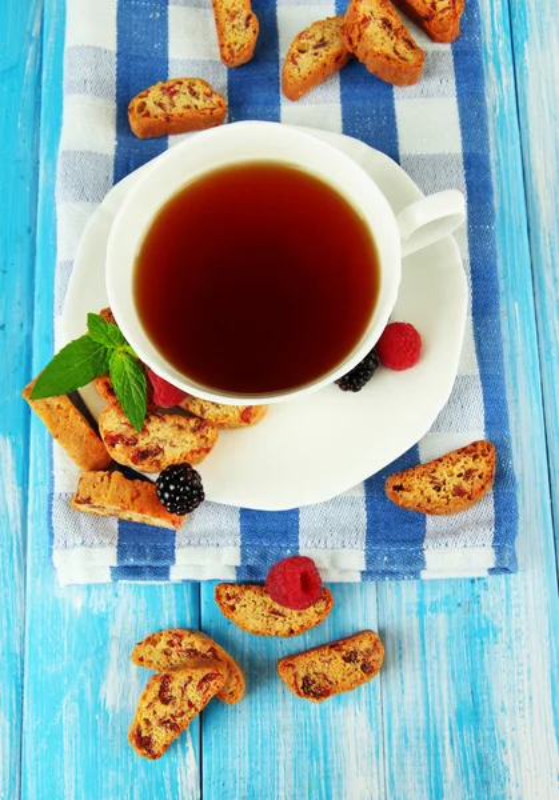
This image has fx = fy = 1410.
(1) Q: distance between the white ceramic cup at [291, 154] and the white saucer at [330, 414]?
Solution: 9.6 centimetres
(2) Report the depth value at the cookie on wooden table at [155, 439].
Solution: 52.2 centimetres
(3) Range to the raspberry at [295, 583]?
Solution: 54.7 centimetres
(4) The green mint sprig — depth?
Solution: 51.6 centimetres
